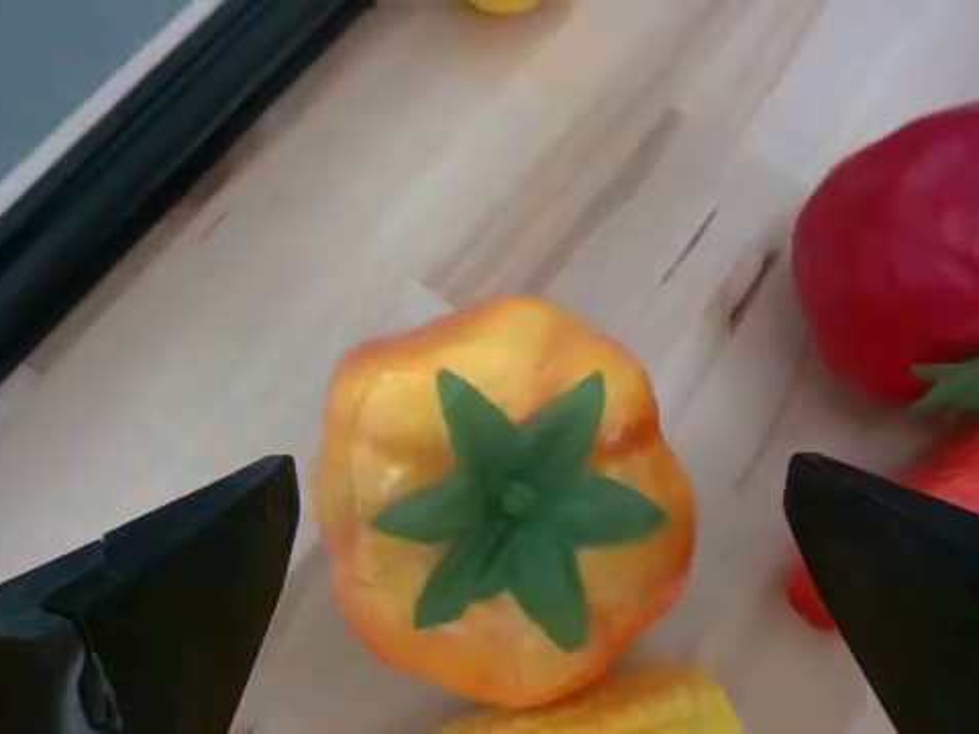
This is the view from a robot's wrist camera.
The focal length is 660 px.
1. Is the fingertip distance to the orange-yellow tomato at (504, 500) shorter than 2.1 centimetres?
Yes.
